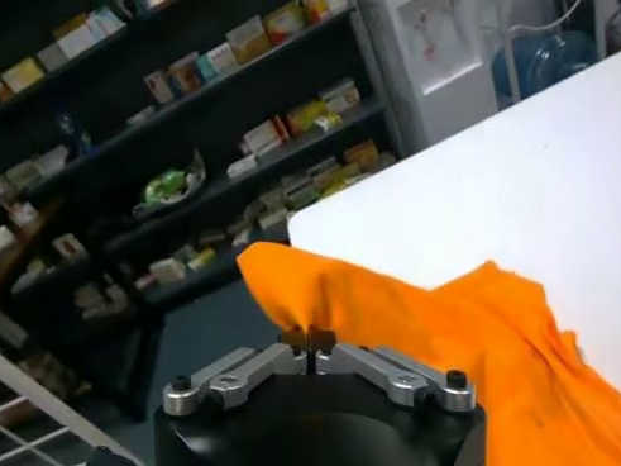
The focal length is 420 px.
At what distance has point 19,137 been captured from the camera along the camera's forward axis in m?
1.731

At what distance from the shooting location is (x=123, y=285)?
1815 millimetres

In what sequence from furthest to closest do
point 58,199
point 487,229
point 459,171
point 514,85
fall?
point 514,85 > point 58,199 > point 459,171 > point 487,229

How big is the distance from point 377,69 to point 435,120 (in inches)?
12.90

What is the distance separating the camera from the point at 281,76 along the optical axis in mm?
1793

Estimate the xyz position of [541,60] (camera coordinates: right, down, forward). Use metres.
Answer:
(0.881, -0.658, 1.656)

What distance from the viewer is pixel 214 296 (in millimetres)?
2023

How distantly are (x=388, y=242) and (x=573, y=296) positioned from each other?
200 mm

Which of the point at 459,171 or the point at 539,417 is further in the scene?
the point at 459,171

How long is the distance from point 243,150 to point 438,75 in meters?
0.830

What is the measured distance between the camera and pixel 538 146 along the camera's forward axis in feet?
1.720

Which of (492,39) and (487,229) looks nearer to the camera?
(487,229)

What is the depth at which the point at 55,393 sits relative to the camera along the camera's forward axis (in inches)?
70.96

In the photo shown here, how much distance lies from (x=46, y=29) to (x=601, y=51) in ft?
7.055

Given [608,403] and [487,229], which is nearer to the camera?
[608,403]

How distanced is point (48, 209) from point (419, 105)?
1450 mm

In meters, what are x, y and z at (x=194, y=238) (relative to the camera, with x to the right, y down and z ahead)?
(-0.583, 0.029, 2.047)

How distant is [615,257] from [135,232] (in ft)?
5.657

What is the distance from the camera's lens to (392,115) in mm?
1841

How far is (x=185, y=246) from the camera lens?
1983 millimetres

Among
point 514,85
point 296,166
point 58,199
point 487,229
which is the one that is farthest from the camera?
point 296,166

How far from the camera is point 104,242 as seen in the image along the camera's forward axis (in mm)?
1833

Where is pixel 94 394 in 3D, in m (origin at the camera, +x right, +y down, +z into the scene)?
(-1.003, 0.746, 1.846)
